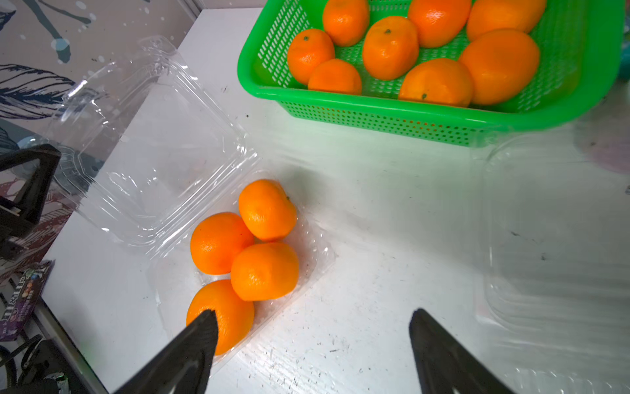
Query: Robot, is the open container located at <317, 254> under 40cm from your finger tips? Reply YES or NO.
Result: YES
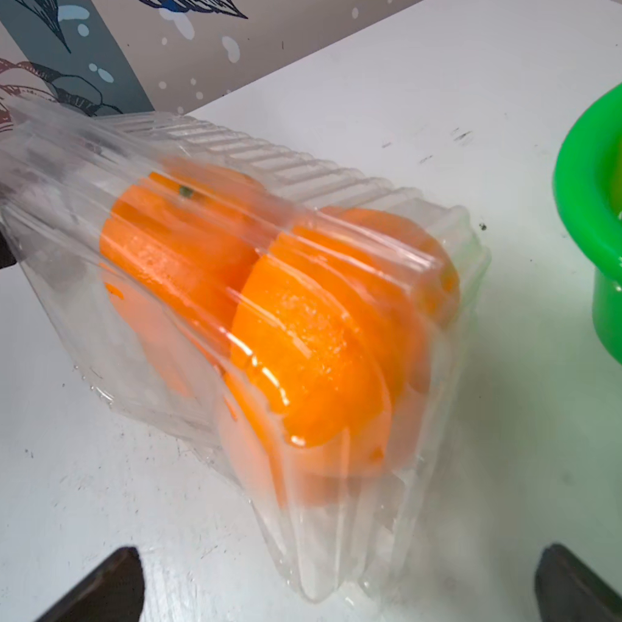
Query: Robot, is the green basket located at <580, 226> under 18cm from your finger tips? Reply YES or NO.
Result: YES
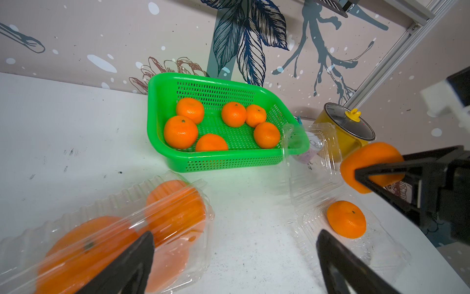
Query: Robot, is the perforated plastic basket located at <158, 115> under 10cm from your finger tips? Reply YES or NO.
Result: NO
